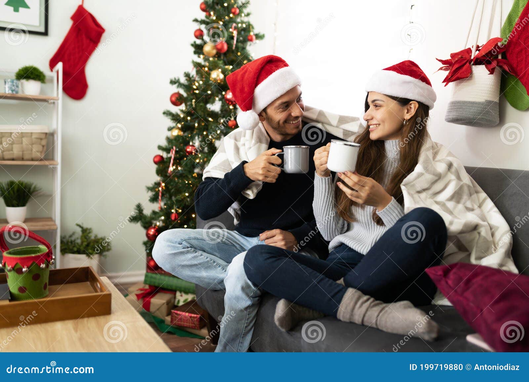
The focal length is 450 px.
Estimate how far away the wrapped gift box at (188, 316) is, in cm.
224.2
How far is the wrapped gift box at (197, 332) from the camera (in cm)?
221.5
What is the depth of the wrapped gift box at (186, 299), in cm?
241.0
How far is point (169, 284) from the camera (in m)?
2.44
